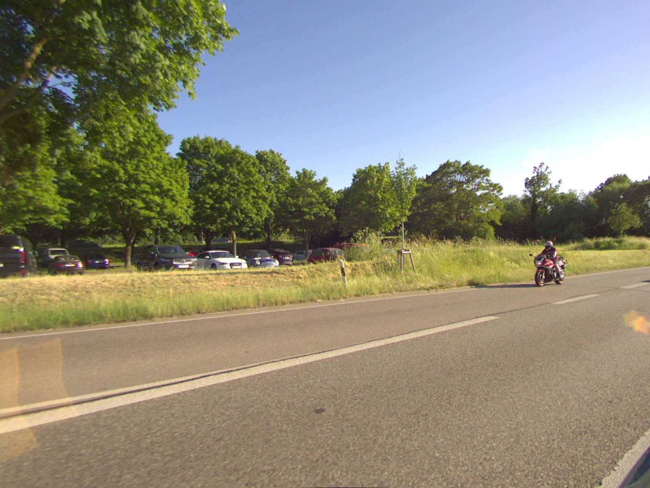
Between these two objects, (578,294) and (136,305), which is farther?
(578,294)

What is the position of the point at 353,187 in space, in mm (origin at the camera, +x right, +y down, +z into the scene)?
(3344, -6254, 46257)

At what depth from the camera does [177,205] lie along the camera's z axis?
3314cm

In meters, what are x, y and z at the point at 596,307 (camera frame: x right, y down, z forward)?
(6.41, 1.44, 9.23)

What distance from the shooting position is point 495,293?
12.0m

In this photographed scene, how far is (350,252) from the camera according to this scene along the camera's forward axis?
21665mm

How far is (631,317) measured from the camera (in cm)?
788

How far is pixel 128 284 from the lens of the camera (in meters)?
12.4

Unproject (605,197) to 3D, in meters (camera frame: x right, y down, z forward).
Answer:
(53.85, -8.55, 74.53)

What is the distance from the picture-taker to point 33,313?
8826 millimetres

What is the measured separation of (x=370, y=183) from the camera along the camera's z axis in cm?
4515

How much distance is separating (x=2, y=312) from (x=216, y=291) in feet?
14.7

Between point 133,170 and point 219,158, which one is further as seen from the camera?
point 219,158

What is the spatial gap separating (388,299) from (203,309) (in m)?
4.80

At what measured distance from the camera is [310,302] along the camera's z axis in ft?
35.2

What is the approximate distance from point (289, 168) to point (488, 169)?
105 ft

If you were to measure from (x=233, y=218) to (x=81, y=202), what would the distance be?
462 inches

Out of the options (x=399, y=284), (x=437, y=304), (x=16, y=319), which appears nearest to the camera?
(x=16, y=319)

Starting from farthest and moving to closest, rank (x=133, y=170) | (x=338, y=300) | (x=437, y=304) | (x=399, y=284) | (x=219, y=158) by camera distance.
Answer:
(x=219, y=158), (x=133, y=170), (x=399, y=284), (x=338, y=300), (x=437, y=304)

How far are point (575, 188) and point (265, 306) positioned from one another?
85.0m

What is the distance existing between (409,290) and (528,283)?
5667 mm

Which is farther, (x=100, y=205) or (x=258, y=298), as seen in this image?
(x=100, y=205)

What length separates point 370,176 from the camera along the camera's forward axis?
1812 inches
